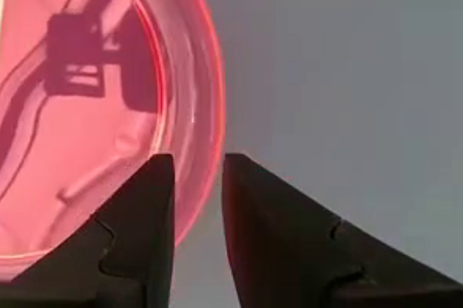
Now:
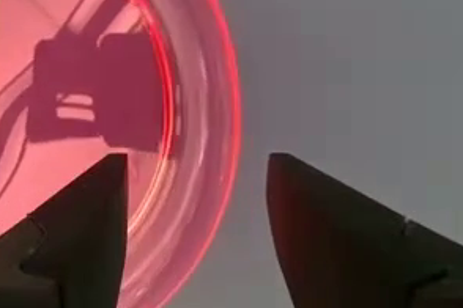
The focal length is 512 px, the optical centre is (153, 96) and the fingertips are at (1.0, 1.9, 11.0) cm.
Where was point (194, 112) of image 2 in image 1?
[183, 81]
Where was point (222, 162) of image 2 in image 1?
[211, 125]
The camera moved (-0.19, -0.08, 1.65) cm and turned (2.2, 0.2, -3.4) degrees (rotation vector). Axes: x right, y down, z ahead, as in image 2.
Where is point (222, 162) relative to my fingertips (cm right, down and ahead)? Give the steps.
Same point in image 1: (211, 125)
Lens distortion: small, but the parallax is too slight for a reliable depth
Depth by eye ~ 13.5 cm
Right of the camera = (x - centre x) * depth / focal length = (222 - 153) * 13.5 / 512 = 1.8 cm
Down from the camera = (y - centre y) * depth / focal length = (162 - 96) * 13.5 / 512 = 1.7 cm
Offset = (right, down, depth) - fingertips = (1.8, 1.7, 13.5) - (1.0, 1.9, 11.0) = (0.8, -0.2, 2.5) cm
Between the fingers? no
